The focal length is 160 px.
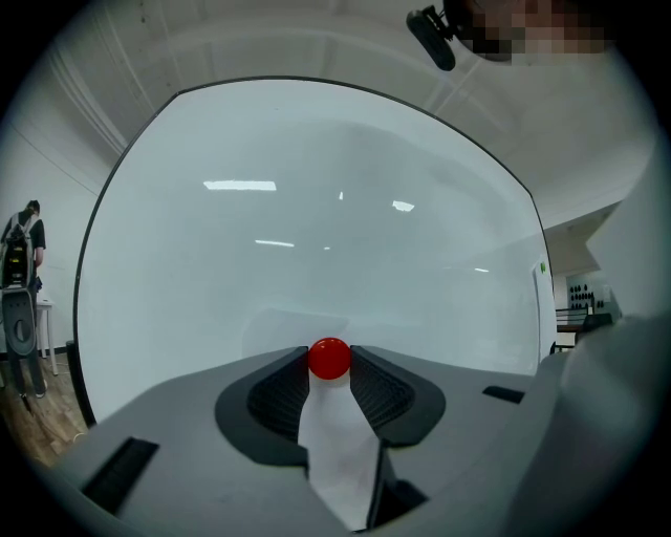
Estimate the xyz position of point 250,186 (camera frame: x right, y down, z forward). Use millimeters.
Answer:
(-88, -85, 141)

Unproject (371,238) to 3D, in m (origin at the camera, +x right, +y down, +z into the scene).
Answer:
(0.036, -0.030, 0.154)

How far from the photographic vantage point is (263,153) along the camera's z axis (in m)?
0.150

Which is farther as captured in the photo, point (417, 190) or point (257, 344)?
point (417, 190)

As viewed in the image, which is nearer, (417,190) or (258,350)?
(258,350)

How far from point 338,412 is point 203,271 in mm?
184

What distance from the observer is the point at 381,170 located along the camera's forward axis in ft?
0.565

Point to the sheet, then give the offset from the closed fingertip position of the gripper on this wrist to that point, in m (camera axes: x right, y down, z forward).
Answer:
(283, 325), offset (-0.052, -0.004, 0.018)

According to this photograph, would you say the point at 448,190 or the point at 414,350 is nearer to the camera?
the point at 414,350

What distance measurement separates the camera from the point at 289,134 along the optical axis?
6.30 inches

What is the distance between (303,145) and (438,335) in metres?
0.271

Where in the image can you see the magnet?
(329, 359)

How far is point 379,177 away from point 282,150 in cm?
11.8

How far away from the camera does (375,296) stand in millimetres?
146

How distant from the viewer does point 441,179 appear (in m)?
0.193

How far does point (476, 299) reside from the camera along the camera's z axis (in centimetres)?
17.0

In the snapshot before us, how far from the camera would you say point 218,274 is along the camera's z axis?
0.406 feet

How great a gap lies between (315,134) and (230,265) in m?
0.186

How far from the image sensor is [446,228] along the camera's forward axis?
6.97 inches
